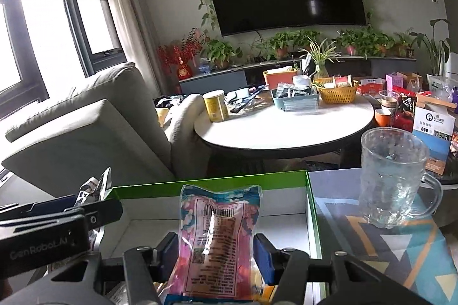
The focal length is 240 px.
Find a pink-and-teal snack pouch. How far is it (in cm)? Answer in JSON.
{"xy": [217, 223], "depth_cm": 13.5}
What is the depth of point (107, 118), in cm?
49.9
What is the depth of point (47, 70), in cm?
119.2
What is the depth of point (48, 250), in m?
0.090
